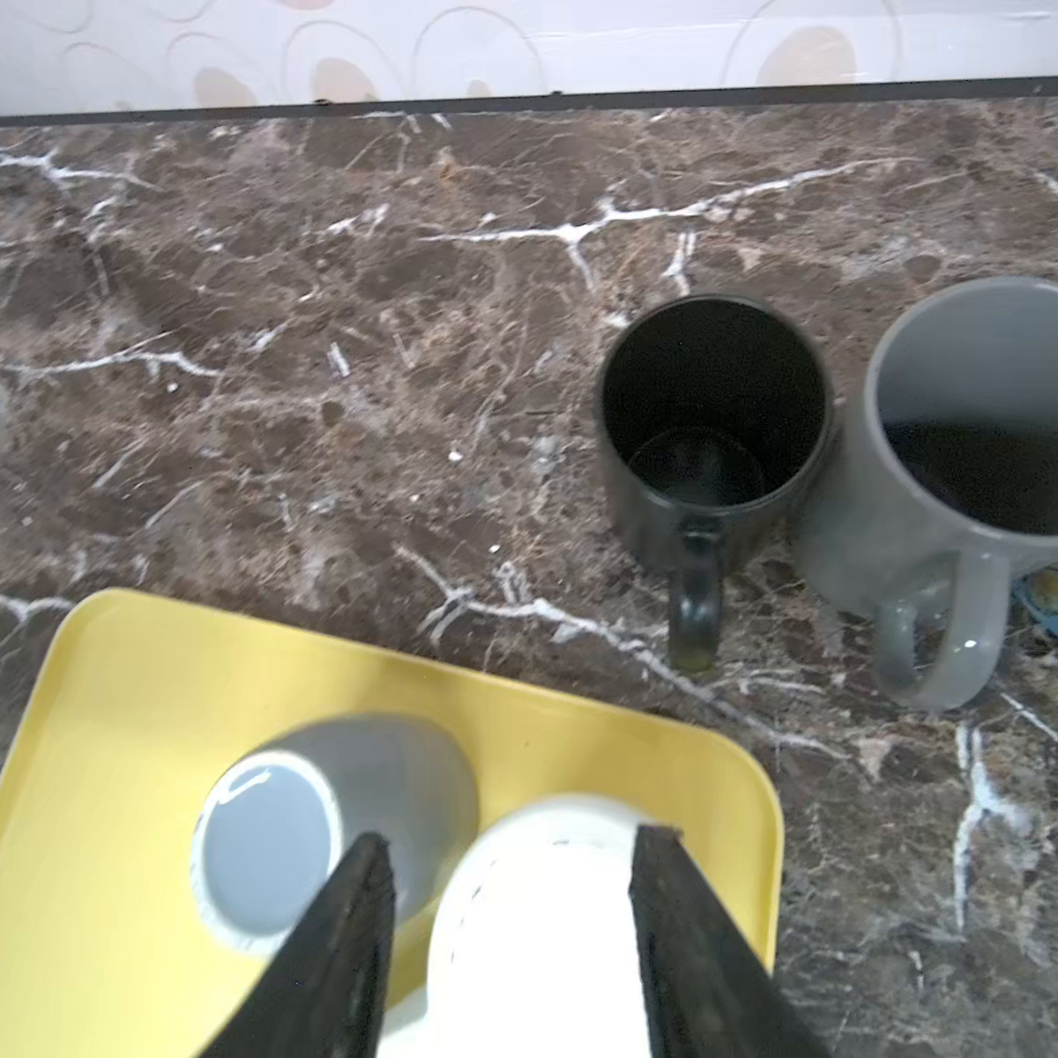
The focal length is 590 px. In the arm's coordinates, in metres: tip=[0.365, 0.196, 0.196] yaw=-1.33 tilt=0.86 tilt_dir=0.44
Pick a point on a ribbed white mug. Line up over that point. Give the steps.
Ribbed white mug: at (538, 908)
Going straight down, the gripper lands at: (575, 817)
Error right in the image ≈ -0.012 m
Error up in the image ≈ -0.023 m
Image right, in the arm's axes = (cos(yaw), sin(yaw)) = (cos(-1.33), sin(-1.33)) = (0.238, -0.971)
Image up, in the arm's axes = (-sin(yaw), cos(yaw)) = (0.971, 0.238)
Move = error right · image right + error up · image up = -0.012 · (0.238, -0.971) + (-0.023) · (0.971, 0.238) = (-0.025, 0.006) m
Goal = tip + move = (0.365, 0.196) + (-0.025, 0.006) = (0.340, 0.202) m
Length of the move = √((-0.025)² + 0.006²) = 0.026 m
Lined up already (within 0.02 m)? 0.026 ≥ 0.02, so no
